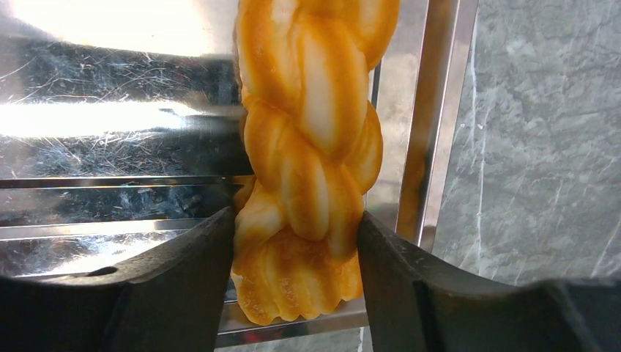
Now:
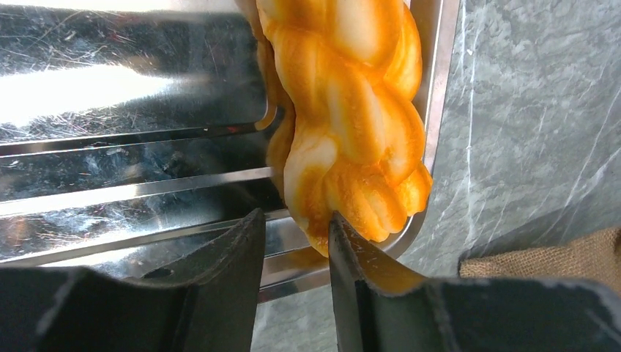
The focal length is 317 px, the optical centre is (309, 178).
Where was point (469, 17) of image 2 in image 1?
[480, 97]
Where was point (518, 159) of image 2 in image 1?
[533, 229]
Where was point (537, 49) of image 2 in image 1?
[550, 126]
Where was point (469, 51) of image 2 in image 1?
[480, 126]
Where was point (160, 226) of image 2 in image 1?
hidden
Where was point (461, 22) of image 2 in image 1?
[472, 100]
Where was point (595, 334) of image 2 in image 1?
on the gripper
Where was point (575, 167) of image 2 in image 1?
[598, 242]
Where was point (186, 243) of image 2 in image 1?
hidden
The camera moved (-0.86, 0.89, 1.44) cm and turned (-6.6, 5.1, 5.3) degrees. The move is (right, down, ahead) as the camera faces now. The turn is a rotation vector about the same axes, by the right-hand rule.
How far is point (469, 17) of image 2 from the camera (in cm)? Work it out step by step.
In image 1: (480, 97)
Lens distortion: small
Corrected for the turn = (480, 97) rotated by (6.6, -5.1, -5.3) degrees = (441, 47)
Shift in y = 47 - 17 = 30 px
Pixels from centre = 47 - 178 = -131 px
Depth = (focal length · move down - pixels from centre · move ahead) / shift = (317 · 0.89 - (-131) · 1.44) / 30 = (282.13 - (-188.64)) / 30 = 470.77 / 30 = 15.7 cm
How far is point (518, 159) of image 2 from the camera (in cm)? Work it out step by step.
In image 1: (533, 229)
Lens distortion: small
Corrected for the turn = (533, 229) rotated by (6.6, -5.1, -5.3) degrees = (493, 172)
Shift in x = 493 - 518 = -25 px
Pixels from centre = 493 - 309 = 184 px
Depth = (focal length · move right - pixels from centre · move ahead) / shift = (317 · (-0.86) - 184 · 1.44) / (-25) = (-272.62 - 264.96) / (-25) = -537.58 / (-25) = 21.5 cm
